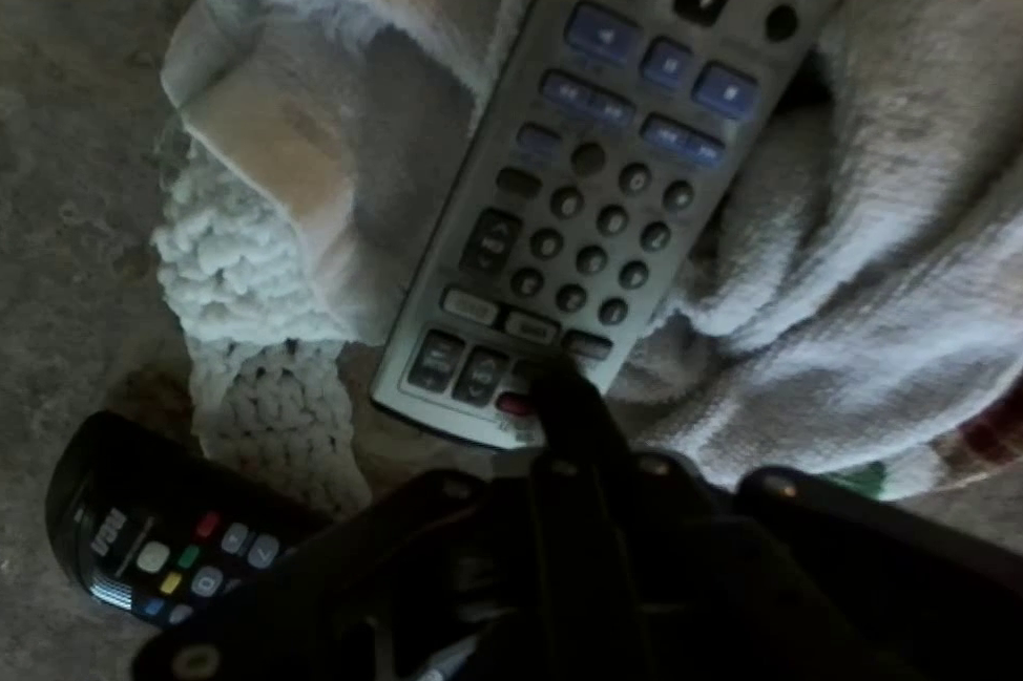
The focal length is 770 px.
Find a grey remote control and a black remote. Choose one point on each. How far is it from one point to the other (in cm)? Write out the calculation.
Grey remote control: at (665, 39), depth ≈ 13.3 cm
Black remote: at (166, 527), depth ≈ 19.4 cm
Offset in the image plane ≈ 14.6 cm
Depth offset = 19.4 − 13.3 = 6.1 cm
Total distance = √(offset in the image plane² + depth offset²) = √(14.6² + 6.1²) = 15.8 cm
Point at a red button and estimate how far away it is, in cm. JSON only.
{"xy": [512, 401], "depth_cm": 16.5}
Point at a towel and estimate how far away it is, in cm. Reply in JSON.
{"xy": [884, 273], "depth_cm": 15.0}
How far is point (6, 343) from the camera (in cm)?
20.9
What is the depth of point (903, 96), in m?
0.13
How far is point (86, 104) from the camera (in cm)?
18.5
